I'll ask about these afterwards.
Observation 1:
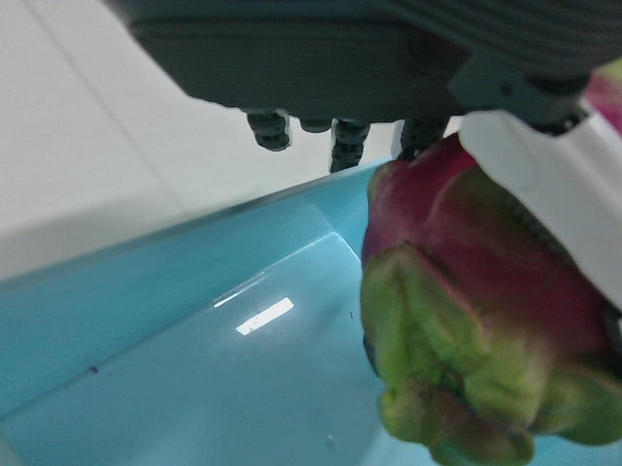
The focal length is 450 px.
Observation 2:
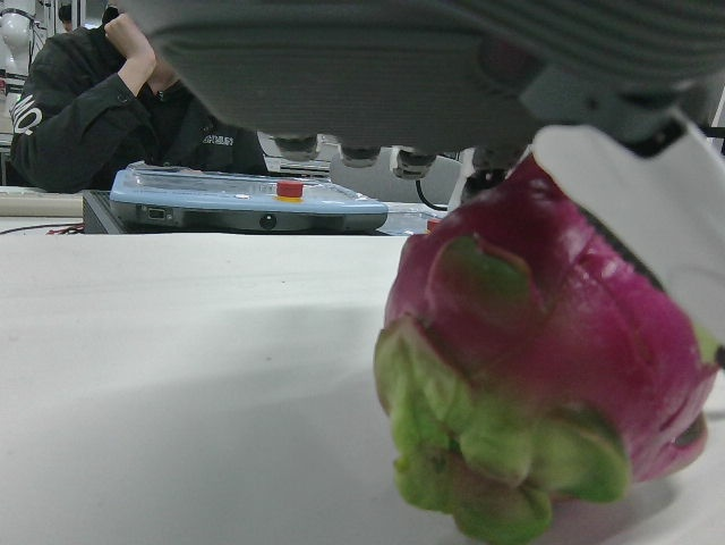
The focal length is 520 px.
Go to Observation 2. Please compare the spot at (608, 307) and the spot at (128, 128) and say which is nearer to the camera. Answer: That's the spot at (608, 307).
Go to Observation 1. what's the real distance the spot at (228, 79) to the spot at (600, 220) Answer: approx 7.3 centimeters
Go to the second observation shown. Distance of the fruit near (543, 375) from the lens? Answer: 12.4 centimeters, roughly.
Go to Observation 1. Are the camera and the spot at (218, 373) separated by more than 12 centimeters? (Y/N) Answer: Y
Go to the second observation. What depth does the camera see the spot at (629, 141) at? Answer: About 7.7 centimeters from the camera.
